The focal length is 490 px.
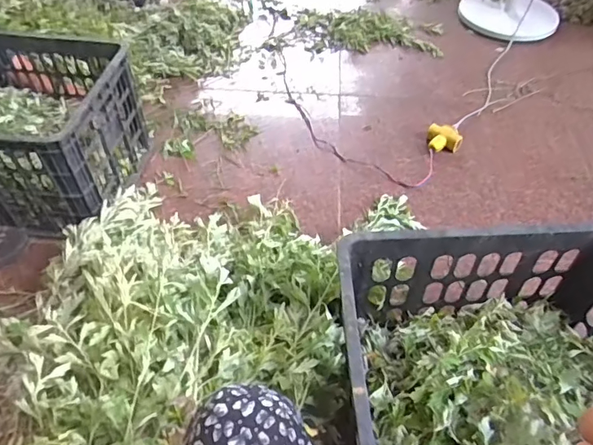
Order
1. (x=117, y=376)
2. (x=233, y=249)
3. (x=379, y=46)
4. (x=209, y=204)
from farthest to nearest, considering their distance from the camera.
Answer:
1. (x=379, y=46)
2. (x=209, y=204)
3. (x=233, y=249)
4. (x=117, y=376)

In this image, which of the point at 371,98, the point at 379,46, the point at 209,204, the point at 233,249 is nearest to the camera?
the point at 233,249

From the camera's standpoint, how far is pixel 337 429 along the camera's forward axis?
28.98 inches

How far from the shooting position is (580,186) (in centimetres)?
114.7

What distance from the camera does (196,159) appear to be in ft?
3.909

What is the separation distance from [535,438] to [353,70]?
1157mm

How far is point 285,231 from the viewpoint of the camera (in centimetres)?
99.3

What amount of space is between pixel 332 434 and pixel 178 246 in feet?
1.371

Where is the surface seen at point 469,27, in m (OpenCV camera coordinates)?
(0.583, -0.657, 1.604)

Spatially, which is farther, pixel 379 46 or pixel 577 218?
pixel 379 46

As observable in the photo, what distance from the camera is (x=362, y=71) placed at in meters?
1.485

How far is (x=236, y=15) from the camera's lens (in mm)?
1638

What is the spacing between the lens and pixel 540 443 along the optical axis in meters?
0.585

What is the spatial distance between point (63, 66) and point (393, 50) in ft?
3.090

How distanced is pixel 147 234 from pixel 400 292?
1.629 feet

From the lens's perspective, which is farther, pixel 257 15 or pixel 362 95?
pixel 257 15

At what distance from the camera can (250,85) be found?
1.409 m

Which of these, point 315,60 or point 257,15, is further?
point 257,15

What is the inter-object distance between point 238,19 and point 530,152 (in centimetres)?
102.5

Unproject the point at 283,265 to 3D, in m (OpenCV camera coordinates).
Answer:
(-0.023, 0.074, 0.855)

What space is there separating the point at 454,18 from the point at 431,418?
143.7cm

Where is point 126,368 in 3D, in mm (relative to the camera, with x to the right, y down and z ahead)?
(-224, 194, 667)

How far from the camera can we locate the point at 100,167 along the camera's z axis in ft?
3.256
